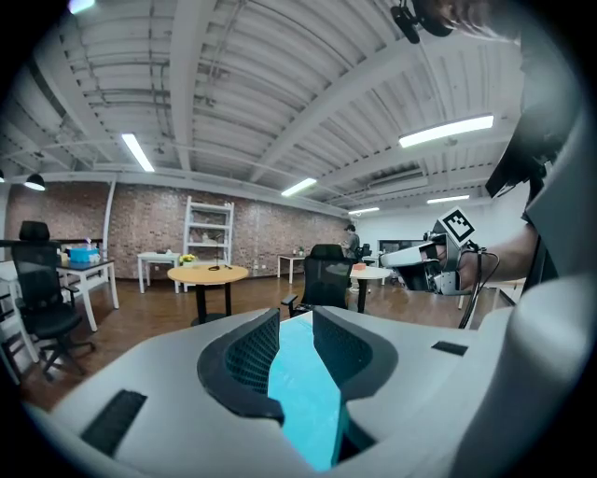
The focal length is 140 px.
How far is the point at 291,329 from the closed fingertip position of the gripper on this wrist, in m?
0.594

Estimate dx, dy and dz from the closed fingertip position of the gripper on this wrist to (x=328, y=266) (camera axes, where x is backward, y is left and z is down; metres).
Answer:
(-1.309, -0.342, 0.276)

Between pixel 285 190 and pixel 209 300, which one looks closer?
pixel 209 300

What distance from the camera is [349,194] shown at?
15.033 feet

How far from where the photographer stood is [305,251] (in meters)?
5.074

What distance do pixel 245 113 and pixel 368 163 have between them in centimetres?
247.7

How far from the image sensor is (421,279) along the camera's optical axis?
20.8 centimetres

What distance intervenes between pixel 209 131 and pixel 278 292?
347.4 cm

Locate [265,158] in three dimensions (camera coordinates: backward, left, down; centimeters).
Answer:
(-259.4, 59.3, -153.7)

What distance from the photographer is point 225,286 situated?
66.40 inches

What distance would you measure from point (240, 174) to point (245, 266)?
8.520 feet

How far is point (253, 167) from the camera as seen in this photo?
3260 millimetres

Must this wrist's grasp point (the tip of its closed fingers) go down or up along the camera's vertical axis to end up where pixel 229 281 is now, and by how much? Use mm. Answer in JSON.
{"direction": "down", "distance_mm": 436}

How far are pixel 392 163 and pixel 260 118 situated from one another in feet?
7.996

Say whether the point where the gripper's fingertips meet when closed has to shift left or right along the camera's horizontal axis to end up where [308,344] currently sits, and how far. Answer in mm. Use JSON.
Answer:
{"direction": "right", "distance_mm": 44}

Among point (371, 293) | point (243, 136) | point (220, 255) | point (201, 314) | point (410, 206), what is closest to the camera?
point (201, 314)

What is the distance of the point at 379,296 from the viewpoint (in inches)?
107.03

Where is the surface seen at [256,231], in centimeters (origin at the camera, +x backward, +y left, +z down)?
(-406.1, 111.8, -8.4)

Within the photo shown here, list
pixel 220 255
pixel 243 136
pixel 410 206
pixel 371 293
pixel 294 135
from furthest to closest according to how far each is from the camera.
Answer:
pixel 410 206 > pixel 220 255 > pixel 371 293 > pixel 243 136 > pixel 294 135

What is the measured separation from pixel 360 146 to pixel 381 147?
0.431 meters

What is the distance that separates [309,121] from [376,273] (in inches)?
89.80

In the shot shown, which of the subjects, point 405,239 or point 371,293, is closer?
point 371,293

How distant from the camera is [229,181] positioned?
130.09 inches

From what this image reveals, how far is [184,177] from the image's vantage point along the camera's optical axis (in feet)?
9.369

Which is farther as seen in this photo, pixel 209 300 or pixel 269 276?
pixel 269 276

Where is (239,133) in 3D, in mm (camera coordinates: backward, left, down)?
(-2062, 973, -1766)

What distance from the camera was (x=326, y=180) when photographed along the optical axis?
356.4cm
